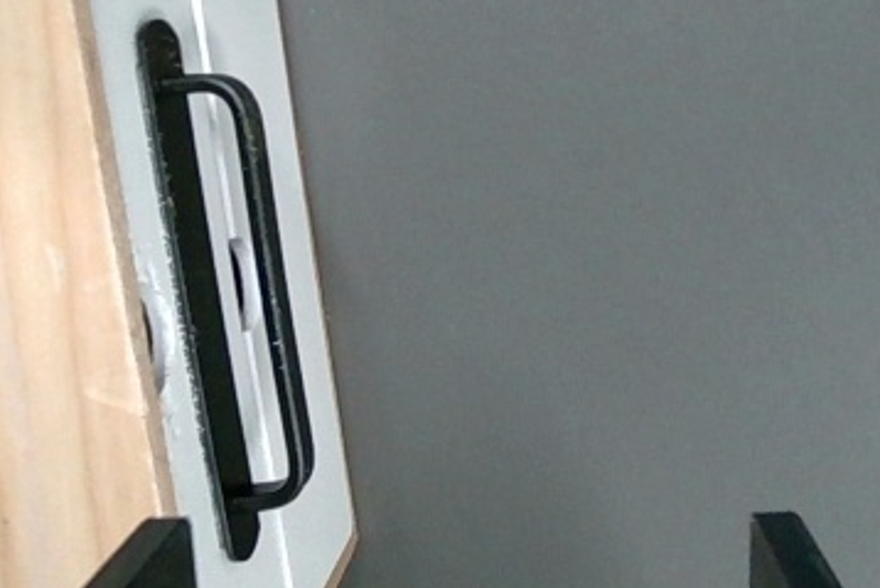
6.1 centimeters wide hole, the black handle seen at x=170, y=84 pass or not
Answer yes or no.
Yes.
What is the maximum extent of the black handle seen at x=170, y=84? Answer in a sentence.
The object referred to as the black handle seen at x=170, y=84 is roughly 165 millimeters long.
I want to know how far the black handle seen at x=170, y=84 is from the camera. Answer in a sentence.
The black handle seen at x=170, y=84 sits 337 millimeters from the camera.
